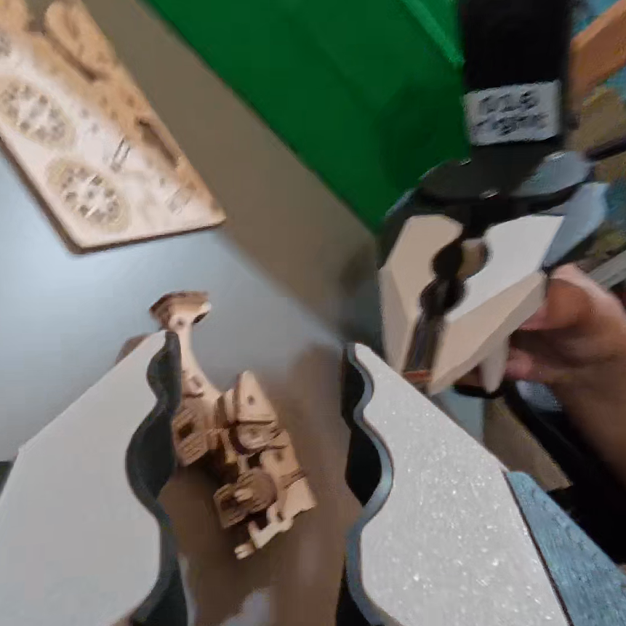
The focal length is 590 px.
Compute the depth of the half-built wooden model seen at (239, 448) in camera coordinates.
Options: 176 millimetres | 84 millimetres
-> 176 millimetres
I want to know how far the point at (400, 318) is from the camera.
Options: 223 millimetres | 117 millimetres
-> 223 millimetres
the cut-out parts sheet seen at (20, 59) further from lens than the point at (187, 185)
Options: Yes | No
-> No
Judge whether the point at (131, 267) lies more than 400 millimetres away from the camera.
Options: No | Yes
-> No
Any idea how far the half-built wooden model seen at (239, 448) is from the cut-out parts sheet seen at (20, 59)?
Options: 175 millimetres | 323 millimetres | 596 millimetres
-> 175 millimetres
